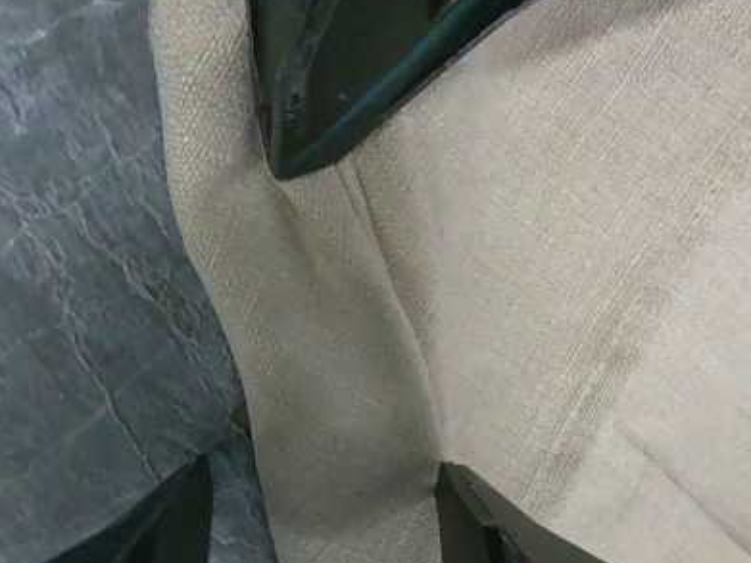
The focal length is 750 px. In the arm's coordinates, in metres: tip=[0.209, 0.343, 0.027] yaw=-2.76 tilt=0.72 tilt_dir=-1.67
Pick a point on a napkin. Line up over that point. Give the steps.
Napkin: pixel (644, 241)
Going straight down, the gripper lands at: (307, 466)
Offset right in the picture ≈ 0.087 m
Offset up in the picture ≈ 0.045 m
Picture right, in the arm's axes = (cos(yaw), sin(yaw)) = (cos(-2.76), sin(-2.76)) = (-0.928, -0.372)
Picture up, in the arm's axes = (-sin(yaw), cos(yaw)) = (0.372, -0.928)
Move = offset right · picture right + offset up · picture up = 0.087 · (-0.928, -0.372) + 0.045 · (0.372, -0.928) = (-0.064, -0.074) m
New position = tip + move = (0.209, 0.343) + (-0.064, -0.074) = (0.145, 0.269) m
Distance to move = √((-0.064)² + (-0.074)²) = 0.098 m
Lined up before moving (within 0.02 m)? 0.098 ≥ 0.02, so no
